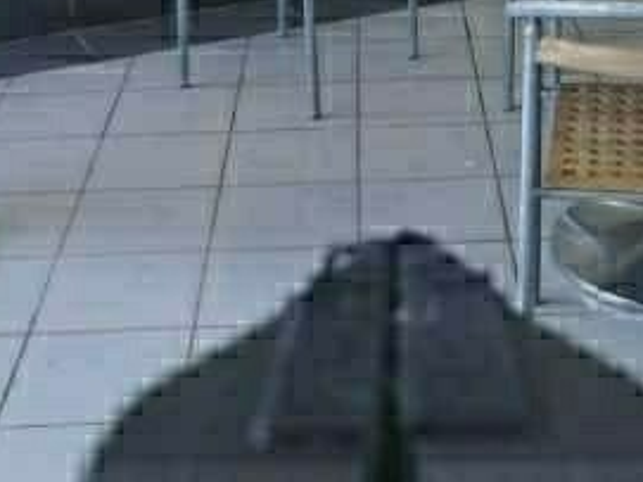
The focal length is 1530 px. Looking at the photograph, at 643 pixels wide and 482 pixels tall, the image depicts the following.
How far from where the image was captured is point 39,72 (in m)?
3.386

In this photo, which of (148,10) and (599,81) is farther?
(148,10)

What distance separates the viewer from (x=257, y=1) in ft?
12.029

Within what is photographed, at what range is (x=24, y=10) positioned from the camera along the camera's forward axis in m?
3.539

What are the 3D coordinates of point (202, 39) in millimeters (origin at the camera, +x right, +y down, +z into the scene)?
(-267, -457, 3504)

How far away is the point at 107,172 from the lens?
2928 millimetres

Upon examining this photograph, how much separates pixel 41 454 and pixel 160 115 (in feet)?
3.730

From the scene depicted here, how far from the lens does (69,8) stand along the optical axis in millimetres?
3569

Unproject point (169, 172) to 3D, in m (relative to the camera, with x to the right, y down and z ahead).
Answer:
(-0.282, -0.130, 2.911)

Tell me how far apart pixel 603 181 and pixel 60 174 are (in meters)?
1.284

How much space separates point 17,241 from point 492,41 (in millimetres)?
1214

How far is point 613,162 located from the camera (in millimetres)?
2015

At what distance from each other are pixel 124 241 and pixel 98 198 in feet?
0.617

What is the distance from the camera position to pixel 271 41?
346.6cm

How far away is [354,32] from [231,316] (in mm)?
1229

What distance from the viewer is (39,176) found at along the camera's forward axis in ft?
9.594

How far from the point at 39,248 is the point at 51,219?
0.108m

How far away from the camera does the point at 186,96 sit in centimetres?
322.1

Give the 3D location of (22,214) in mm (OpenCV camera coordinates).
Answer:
(-528, -47, 2788)
